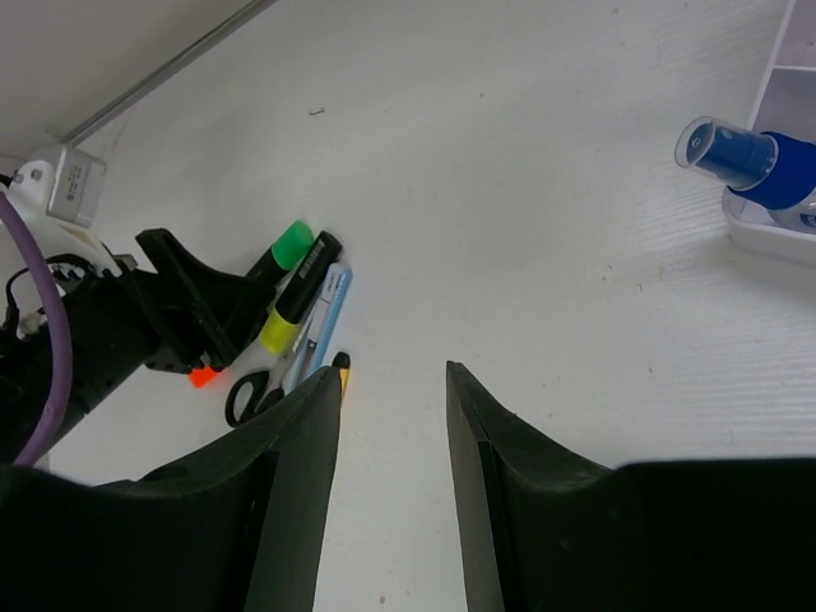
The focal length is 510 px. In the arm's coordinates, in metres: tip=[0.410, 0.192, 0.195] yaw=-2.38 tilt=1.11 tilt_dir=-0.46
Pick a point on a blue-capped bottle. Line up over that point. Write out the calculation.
Blue-capped bottle: at (741, 160)
Where the gripper would land: (568, 372)
Error right in the image ≈ 0.091 m
Error up in the image ≈ 0.067 m
Image right, in the arm's axes = (cos(yaw), sin(yaw)) = (cos(-2.38), sin(-2.38)) = (-0.724, -0.690)
Image up, in the arm's axes = (-sin(yaw), cos(yaw)) = (0.690, -0.724)
Move = error right × image right + error up × image up = 0.091 × (-0.724, -0.690) + 0.067 × (0.690, -0.724) = (-0.020, -0.111) m
Target = tip + move = (0.410, 0.192) + (-0.020, -0.111) = (0.390, 0.081) m
Distance to move = √((-0.020)² + (-0.111)²) = 0.113 m
Already lined up (within 0.02 m)? 0.113 ≥ 0.02, so no
